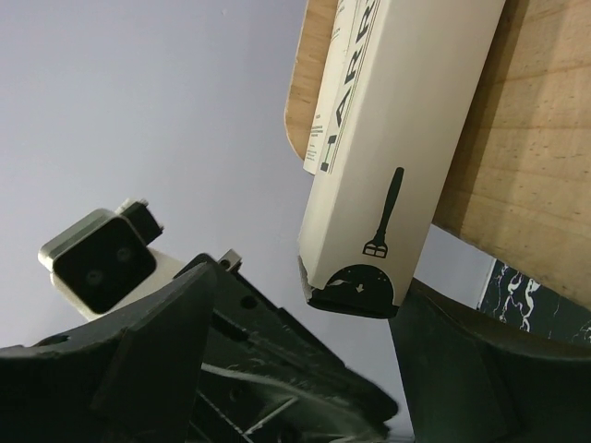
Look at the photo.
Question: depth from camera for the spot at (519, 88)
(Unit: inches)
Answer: 3.9 in

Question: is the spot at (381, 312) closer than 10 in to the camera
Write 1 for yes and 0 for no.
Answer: 1

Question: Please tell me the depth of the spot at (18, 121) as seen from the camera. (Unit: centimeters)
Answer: 59.9 cm

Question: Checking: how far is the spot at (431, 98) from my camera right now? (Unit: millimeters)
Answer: 101 mm

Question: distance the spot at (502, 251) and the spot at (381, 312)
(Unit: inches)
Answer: 1.6 in

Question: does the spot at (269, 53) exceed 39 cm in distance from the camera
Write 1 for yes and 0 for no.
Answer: 1

